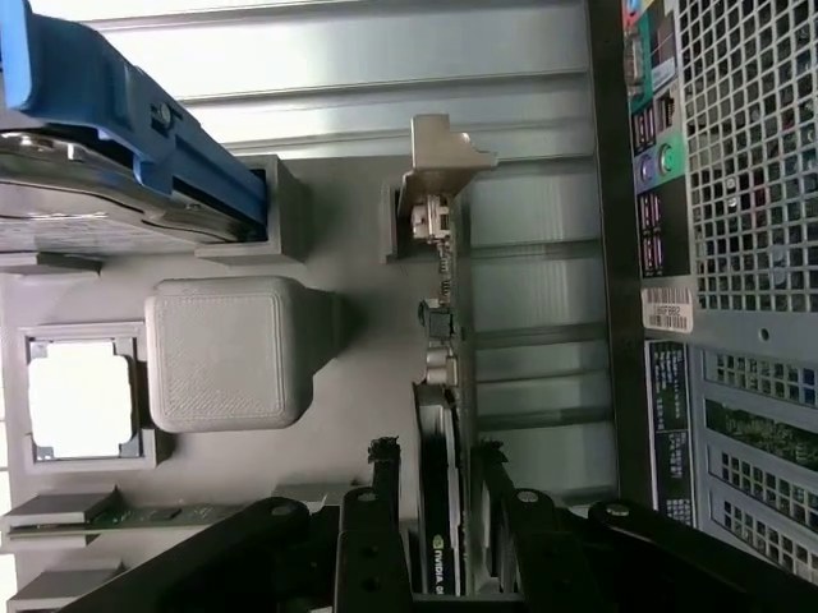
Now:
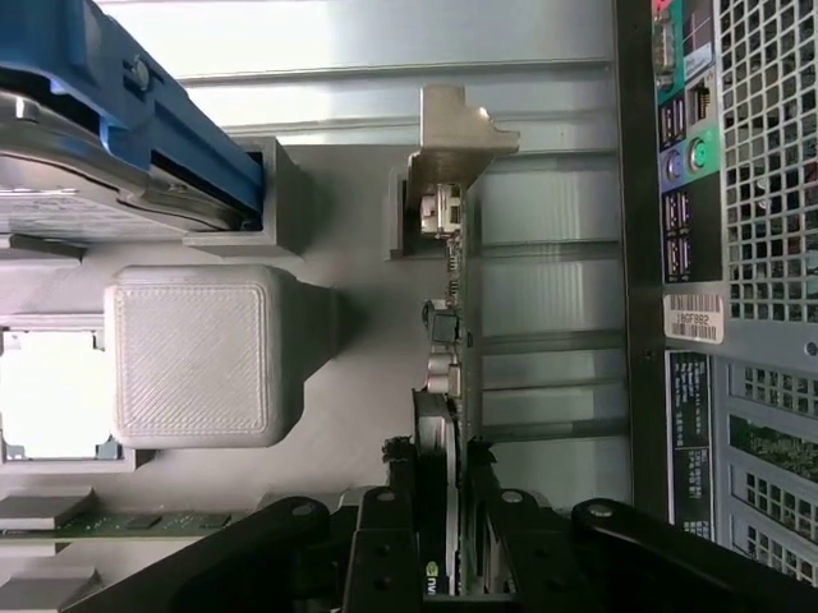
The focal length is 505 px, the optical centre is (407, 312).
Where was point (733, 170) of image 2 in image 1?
[696, 174]
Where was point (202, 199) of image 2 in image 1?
[212, 215]
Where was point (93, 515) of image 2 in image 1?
[119, 509]
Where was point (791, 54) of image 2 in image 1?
[739, 70]
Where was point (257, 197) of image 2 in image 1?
[262, 210]
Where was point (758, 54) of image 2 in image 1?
[713, 69]
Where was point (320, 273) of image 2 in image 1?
[322, 278]
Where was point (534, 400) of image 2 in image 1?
[525, 390]
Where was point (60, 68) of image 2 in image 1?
[107, 120]
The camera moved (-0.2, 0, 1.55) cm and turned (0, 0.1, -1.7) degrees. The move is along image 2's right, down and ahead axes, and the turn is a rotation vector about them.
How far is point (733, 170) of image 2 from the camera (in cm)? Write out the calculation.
Same point in image 1: (696, 174)
Lens distortion: small
Without the rotation = (696, 174) rotated by (0, -0.1, 1.7) degrees = (699, 183)
Parallax in x = 699 - 733 = -34 px
Pixels from centre = 699 - 407 = 292 px
Depth = (focal length × move right - pixels from centre × move ahead) / parallax = (505 × (-0.2) - 292 × 1.55) / (-34) = (-101 - 452.6) / (-34) = -553.6 / (-34) = 16.3 cm
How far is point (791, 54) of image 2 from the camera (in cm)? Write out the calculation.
Same point in image 1: (739, 70)
Lens distortion: small
Without the rotation = (739, 70) rotated by (0, -0.1, 1.7) degrees = (745, 80)
Parallax in x = 745 - 791 = -46 px
Pixels from centre = 745 - 407 = 338 px
Depth = (focal length × move right - pixels from centre × move ahead) / parallax = (505 × (-0.2) - 338 × 1.55) / (-46) = (-101 - 523.9) / (-46) = -624.9 / (-46) = 13.6 cm
